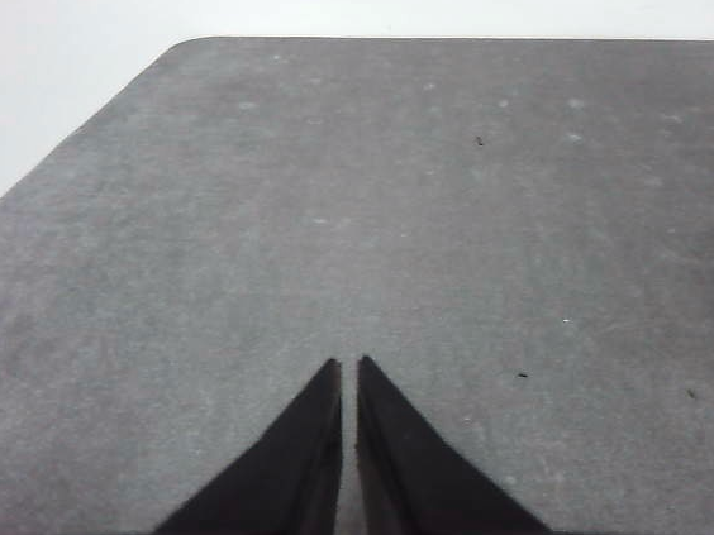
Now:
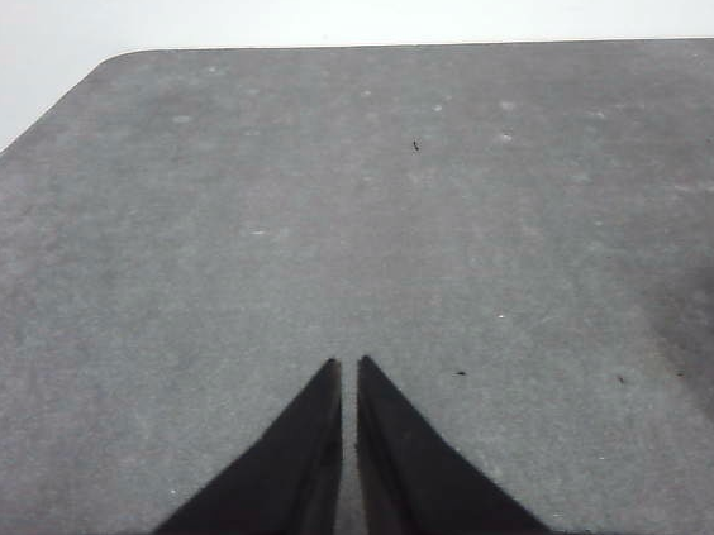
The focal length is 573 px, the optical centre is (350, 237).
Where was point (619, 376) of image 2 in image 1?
[690, 390]
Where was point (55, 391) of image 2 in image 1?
[124, 362]
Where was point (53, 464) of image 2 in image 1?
[121, 432]
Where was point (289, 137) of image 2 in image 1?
[351, 127]
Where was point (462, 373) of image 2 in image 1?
[524, 375]
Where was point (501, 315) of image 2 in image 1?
[566, 319]
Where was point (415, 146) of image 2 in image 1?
[479, 141]
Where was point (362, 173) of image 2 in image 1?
[424, 167]
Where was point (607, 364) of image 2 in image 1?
[676, 377]
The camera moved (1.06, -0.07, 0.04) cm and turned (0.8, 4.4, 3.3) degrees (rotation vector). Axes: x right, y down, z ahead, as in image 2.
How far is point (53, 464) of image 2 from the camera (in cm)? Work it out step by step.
In image 1: (121, 432)
Lens distortion: small
With the camera's turn undone = (121, 432) rotated by (-0.8, -4.4, -3.3) degrees = (79, 462)
Parallax in x = 79 − 53 = 26 px
Pixels from centre = 79 − 350 = -271 px
Depth = (focal length × move right − pixels from centre × move ahead) / parallax = (573 × 1.06 − (-271) × 0.04) / 26 = (607.38 − (-10.84)) / 26 = 618.22 / 26 = 23.8 cm
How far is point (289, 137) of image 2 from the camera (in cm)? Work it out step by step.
In image 1: (351, 127)
Lens distortion: small
With the camera's turn undone = (351, 127) rotated by (-0.8, -4.4, -3.3) degrees = (301, 136)
Parallax in x = 301 − 289 = 12 px
Pixels from centre = 301 − 350 = -49 px
Depth = (focal length × move right − pixels from centre × move ahead) / parallax = (573 × 1.06 − (-49) × 0.04) / 12 = (607.38 − (-1.96)) / 12 = 609.34 / 12 = 50.8 cm
